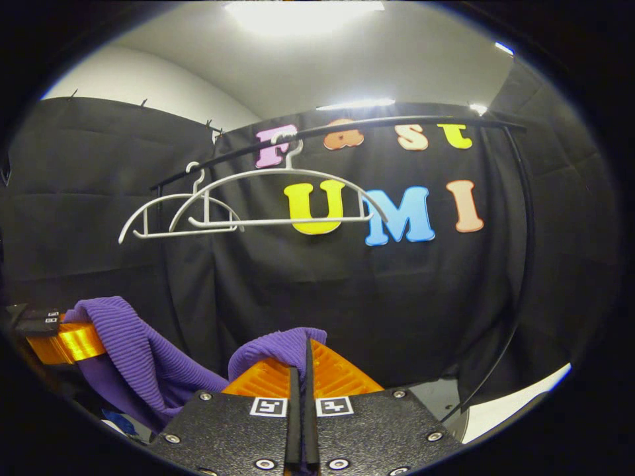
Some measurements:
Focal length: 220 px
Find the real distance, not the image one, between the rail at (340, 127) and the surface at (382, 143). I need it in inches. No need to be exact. 33in
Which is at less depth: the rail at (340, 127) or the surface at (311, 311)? the rail at (340, 127)
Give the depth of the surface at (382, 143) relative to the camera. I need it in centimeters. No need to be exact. 100cm
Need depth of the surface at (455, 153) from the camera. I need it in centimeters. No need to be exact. 87cm
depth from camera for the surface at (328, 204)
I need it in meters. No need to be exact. 1.06m
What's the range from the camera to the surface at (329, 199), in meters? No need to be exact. 1.06m
